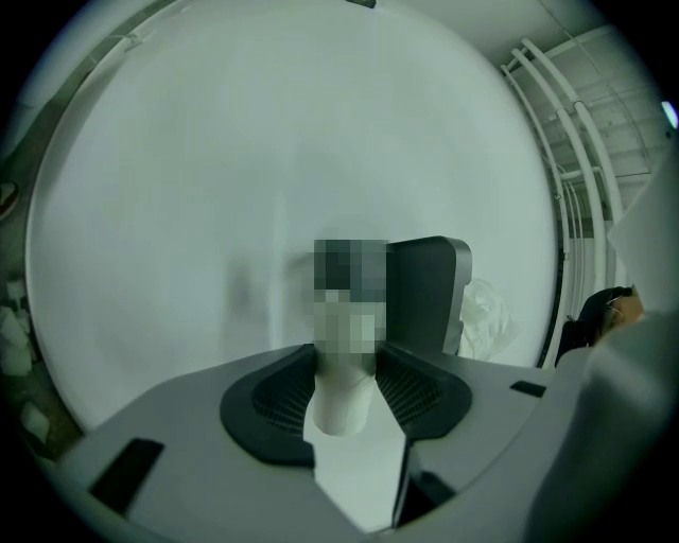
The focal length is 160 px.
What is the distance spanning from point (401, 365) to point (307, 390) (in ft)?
0.180

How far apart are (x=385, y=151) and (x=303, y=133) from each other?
0.307 feet

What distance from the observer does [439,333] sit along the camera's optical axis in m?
0.095

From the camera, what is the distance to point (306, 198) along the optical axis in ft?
0.450

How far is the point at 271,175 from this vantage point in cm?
12.5

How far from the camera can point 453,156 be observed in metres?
0.196

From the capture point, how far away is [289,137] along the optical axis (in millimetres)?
126

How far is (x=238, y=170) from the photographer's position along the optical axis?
4.54 inches

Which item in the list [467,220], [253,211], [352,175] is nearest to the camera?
[253,211]

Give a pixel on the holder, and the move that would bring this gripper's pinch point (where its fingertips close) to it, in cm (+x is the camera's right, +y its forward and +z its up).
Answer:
[424,293], offset (5.8, 0.4, 3.6)

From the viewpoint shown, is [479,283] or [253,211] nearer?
[253,211]

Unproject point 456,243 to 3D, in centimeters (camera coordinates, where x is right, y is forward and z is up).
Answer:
(7.7, 9.1, 1.8)

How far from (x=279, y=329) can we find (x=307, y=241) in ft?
0.280

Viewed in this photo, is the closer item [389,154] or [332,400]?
[332,400]

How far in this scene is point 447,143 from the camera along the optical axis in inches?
7.53

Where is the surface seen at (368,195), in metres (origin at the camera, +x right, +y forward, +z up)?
(0.030, 0.155, 0.077)

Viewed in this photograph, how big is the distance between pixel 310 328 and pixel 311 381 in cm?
6.8

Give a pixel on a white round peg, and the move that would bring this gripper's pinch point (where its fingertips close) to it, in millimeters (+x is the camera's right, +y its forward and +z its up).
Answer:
(342,397), offset (-6, -28, -23)

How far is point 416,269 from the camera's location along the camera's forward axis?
0.124 m
